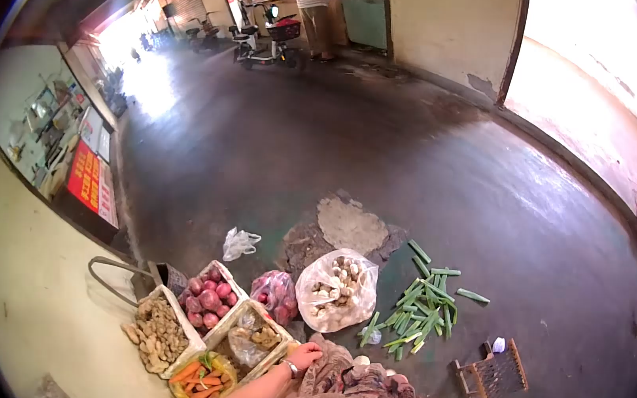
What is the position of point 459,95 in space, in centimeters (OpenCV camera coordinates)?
(123.0, -93.8, 174.4)

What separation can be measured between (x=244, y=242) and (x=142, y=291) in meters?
0.78

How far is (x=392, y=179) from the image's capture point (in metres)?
1.59

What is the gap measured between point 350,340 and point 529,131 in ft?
7.09

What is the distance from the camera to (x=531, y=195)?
1226 mm

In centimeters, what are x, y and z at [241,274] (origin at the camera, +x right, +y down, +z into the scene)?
(-47.5, 45.8, 139.1)

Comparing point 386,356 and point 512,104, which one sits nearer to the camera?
point 386,356

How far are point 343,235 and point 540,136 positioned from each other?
1.92m

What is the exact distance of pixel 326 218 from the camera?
4.980ft

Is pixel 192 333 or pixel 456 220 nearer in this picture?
pixel 192 333

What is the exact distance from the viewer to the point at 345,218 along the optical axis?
59.32 inches

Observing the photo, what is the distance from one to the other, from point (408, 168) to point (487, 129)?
840 millimetres

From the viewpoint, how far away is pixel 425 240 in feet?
4.27

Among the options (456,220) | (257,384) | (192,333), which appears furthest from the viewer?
(456,220)

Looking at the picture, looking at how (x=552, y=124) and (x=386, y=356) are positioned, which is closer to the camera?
(x=386, y=356)

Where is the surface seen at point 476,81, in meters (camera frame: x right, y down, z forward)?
(1.349, -1.043, 1.598)

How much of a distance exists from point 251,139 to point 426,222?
1.53 m

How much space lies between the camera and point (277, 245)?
1.50m

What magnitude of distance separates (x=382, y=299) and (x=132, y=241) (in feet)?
6.64

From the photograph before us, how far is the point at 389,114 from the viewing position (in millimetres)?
1853

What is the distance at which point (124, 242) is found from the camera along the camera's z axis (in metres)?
1.60

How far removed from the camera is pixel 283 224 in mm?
1563

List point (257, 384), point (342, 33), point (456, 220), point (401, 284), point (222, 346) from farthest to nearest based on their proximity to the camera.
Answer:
point (342, 33)
point (456, 220)
point (401, 284)
point (222, 346)
point (257, 384)
